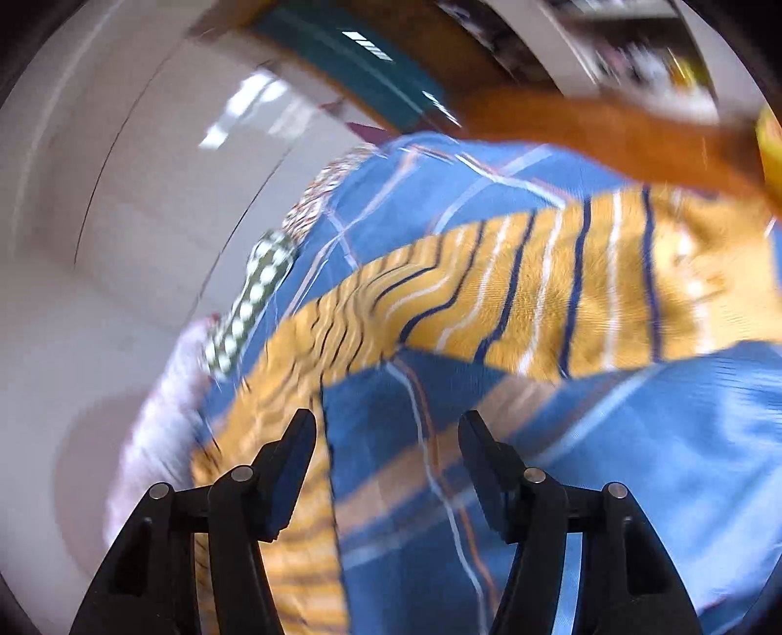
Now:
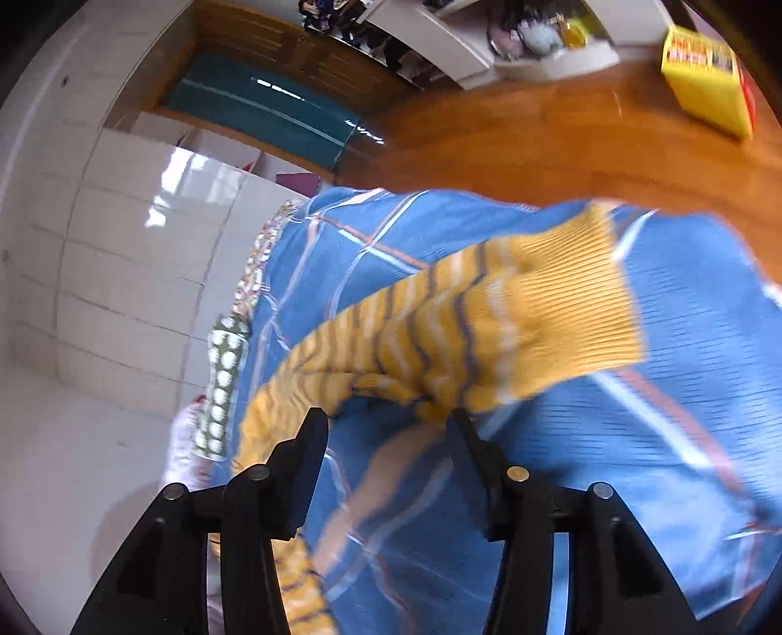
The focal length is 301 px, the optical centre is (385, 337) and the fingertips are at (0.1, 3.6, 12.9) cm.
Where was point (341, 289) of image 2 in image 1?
[455, 208]
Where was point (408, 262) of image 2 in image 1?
[553, 192]
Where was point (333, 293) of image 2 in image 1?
[443, 211]
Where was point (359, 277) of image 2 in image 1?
[481, 201]
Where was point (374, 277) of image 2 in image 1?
[504, 201]
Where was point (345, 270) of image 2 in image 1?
[461, 193]
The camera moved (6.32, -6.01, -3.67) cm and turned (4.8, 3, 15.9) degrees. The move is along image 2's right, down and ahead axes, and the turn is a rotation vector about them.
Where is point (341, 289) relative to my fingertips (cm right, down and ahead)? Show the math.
Match in image 1: (455, 208)
Lens distortion: too large to triangulate
Depth by eye ≈ 31.1 cm
Right of the camera ≈ -4.7 cm
Down from the camera ≈ -5.0 cm
Offset = (right, down, depth) − fingertips = (-4.7, -5.0, 31.1) − (0.1, 3.6, 12.9) = (-4.8, -8.6, 18.2) cm
Would closing now pinch that exact spot? no
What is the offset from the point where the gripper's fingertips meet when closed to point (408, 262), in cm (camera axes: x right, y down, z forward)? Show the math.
Match in image 1: (553, 192)
Lens distortion: too large to triangulate
Depth by eye ≈ 23.3 cm
Right of the camera = (x − centre x) × depth ÷ focal length = (408 − 385) × 23.3 ÷ 301 = 1.8 cm
Down from the camera = (y − centre y) × depth ÷ focal length = (262 − 337) × 23.3 ÷ 301 = -5.8 cm
Offset = (right, down, depth) − fingertips = (1.8, -5.8, 23.3) − (0.1, 3.6, 12.9) = (1.7, -9.4, 10.4) cm
Would closing now pinch that exact spot? no
